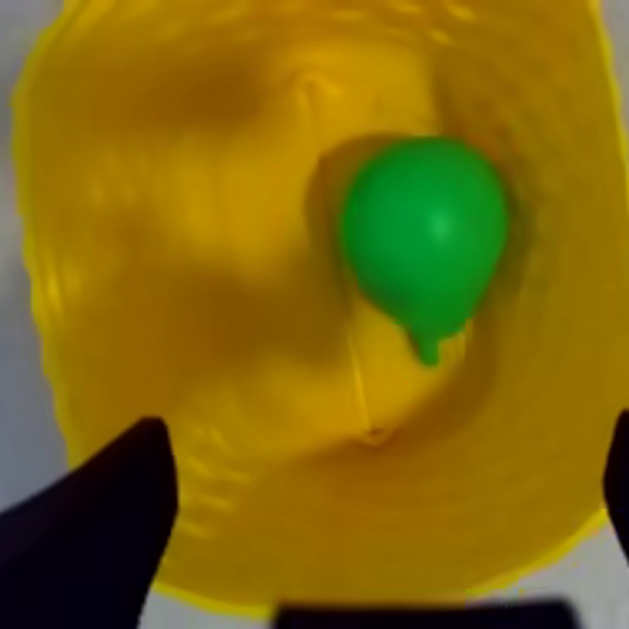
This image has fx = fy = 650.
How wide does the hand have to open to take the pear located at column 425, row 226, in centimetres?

6.6 centimetres

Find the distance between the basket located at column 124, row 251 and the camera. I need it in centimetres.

23.3 centimetres

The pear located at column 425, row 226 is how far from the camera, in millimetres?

232 millimetres

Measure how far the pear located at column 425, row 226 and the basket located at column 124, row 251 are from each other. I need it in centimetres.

11.4 centimetres

